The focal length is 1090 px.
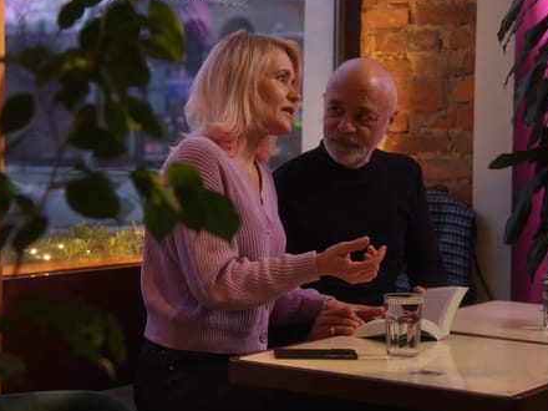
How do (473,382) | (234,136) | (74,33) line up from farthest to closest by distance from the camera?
1. (74,33)
2. (234,136)
3. (473,382)

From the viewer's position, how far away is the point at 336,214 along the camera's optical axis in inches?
130

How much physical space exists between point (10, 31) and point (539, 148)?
6.25 ft

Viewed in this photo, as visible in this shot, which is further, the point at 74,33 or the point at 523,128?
the point at 523,128

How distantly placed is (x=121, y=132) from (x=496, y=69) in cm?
386

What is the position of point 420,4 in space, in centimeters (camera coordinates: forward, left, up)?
(455, -61, 84)

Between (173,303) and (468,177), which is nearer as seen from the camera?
(173,303)

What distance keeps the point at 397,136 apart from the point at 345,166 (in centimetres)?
127

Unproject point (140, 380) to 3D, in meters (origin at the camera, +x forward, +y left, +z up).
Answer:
(2.62, 0.32, -0.42)

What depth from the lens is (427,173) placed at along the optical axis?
455 cm

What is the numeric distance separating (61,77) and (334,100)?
2788 mm

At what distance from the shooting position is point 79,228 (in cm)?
329

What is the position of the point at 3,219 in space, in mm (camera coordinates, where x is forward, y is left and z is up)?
(659, 163, -9)

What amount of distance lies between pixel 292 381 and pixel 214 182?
72 centimetres

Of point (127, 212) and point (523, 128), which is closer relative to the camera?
point (127, 212)

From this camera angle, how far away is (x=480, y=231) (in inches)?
174

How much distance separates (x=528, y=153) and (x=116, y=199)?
11.2 ft

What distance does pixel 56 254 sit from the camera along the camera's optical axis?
10.6ft

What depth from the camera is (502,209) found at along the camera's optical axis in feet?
14.3

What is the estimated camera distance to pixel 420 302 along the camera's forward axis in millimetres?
2190

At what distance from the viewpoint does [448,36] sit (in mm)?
4493

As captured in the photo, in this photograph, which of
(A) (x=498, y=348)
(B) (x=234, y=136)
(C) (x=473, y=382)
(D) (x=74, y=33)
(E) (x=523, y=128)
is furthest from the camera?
(E) (x=523, y=128)

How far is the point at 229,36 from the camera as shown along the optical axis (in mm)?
2898
